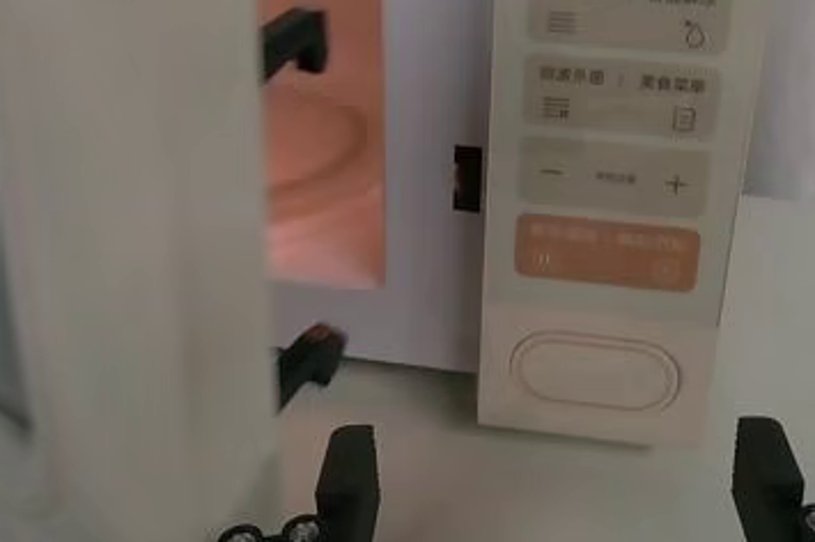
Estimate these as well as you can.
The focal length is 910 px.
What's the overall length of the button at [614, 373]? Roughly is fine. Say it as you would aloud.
two inches
